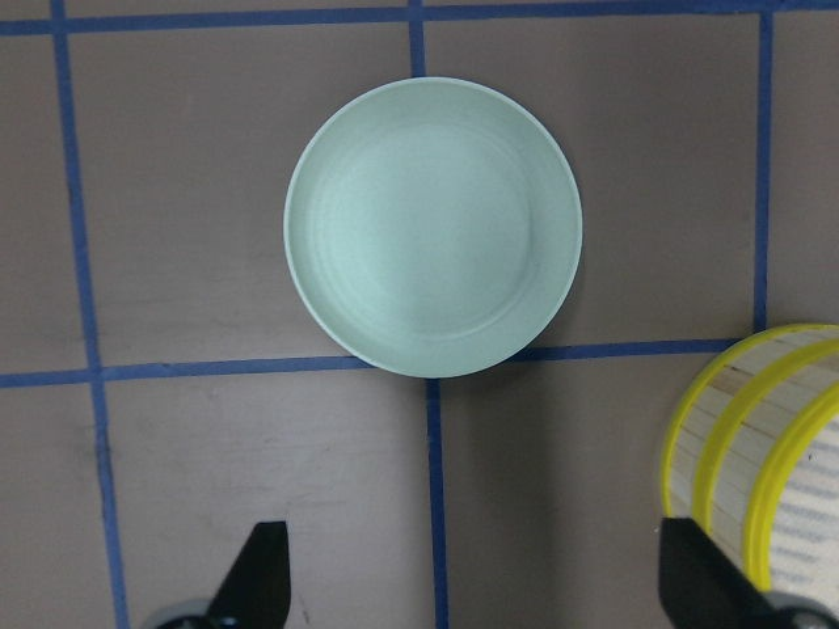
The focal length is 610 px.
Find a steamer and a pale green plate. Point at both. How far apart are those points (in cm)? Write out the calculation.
Steamer: at (754, 459), depth: about 35.0 cm
Pale green plate: at (433, 226), depth: about 42.8 cm
Gap across the image: about 23.5 cm
Depth gap = 42.8 - 35.0 = 7.8 cm
Total distance = sqrt(gap across the image^2 + depth gap^2) = sqrt(23.5^2 + 7.8^2) = 24.8 cm
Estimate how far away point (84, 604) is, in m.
0.454
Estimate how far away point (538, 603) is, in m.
0.463
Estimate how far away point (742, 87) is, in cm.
42.8
